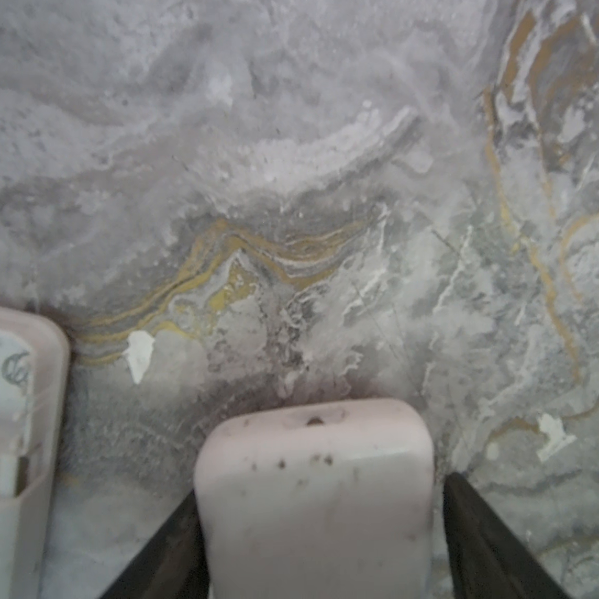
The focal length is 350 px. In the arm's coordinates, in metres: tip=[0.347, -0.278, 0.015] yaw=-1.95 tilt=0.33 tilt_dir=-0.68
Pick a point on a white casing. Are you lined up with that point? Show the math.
White casing: pixel (314, 497)
Spot straight below the gripper: (326, 498)
Offset right in the image ≈ -0.004 m
Offset up in the image ≈ 0.013 m
Image right, in the arm's axes = (cos(yaw), sin(yaw)) = (cos(-1.95), sin(-1.95)) = (-0.370, -0.929)
Image up, in the arm's axes = (-sin(yaw), cos(yaw)) = (0.929, -0.370)
Move = offset right × image right + offset up × image up = -0.004 × (-0.370, -0.929) + 0.013 × (0.929, -0.370) = (0.014, -0.001) m
New position = tip + move = (0.347, -0.278) + (0.014, -0.001) = (0.361, -0.279) m
Length of the move = √(0.014² + (-0.001)²) = 0.014 m
Lined up (within 0.02 m)? 0.014 < 0.02, so yes
